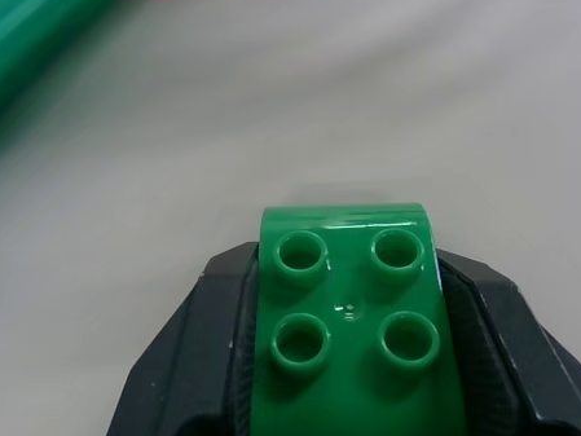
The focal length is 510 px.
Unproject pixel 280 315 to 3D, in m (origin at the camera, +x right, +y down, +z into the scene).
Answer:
(-0.002, 0.015, 0.080)

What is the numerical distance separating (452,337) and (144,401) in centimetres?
4.6

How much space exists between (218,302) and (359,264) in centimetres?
2.5

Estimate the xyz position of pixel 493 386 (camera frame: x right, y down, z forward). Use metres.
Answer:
(0.025, 0.021, 0.061)

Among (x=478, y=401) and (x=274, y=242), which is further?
(x=274, y=242)

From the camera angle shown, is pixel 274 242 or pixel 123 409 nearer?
pixel 123 409

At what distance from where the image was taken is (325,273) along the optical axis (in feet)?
0.273

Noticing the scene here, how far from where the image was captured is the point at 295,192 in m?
0.126

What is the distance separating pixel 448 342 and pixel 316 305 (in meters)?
0.021

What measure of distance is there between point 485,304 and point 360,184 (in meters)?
0.061

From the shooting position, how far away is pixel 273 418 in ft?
0.231

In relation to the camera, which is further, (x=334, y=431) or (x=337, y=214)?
(x=337, y=214)

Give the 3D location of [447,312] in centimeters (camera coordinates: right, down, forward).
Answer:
(2.5, 1.5, 8.0)

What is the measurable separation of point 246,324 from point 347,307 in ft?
0.057

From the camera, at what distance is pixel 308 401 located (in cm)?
7.1

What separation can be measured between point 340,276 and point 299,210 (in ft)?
0.056

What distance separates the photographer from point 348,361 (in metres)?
0.074

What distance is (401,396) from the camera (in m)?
0.070

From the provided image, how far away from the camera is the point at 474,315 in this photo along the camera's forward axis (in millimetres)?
69

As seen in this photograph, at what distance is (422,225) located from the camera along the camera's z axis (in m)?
0.088

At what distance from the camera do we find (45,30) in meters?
0.147
